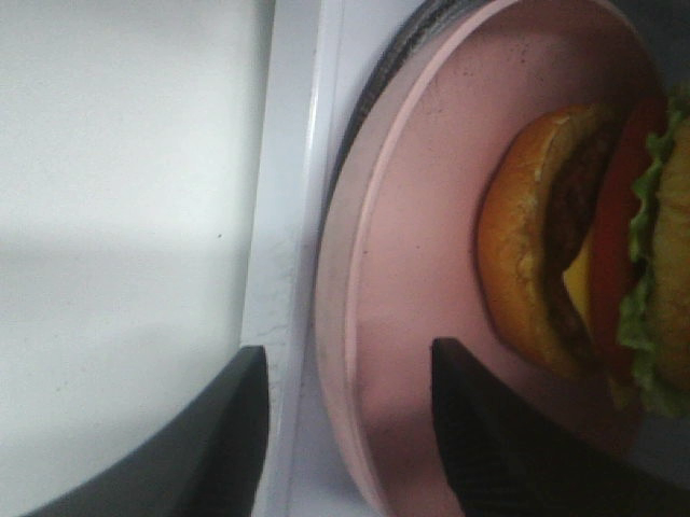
Prompt: If a tool sits on the right side of the burger in the camera's view and pushes it sideways, will the burger move away from the gripper?
Response: no

Prompt: Reading the photo left to right like a line of English text, do you come to the burger before or after the photo's centre?
Response: after

